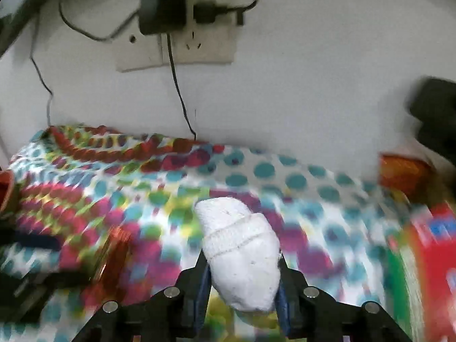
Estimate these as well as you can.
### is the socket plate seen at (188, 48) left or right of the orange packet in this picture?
left

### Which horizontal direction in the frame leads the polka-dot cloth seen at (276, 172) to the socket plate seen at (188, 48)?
left

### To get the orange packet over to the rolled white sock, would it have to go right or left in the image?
left

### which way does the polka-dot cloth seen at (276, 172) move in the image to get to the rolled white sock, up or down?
down

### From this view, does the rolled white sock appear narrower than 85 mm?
yes

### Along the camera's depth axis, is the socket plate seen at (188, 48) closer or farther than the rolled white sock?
farther

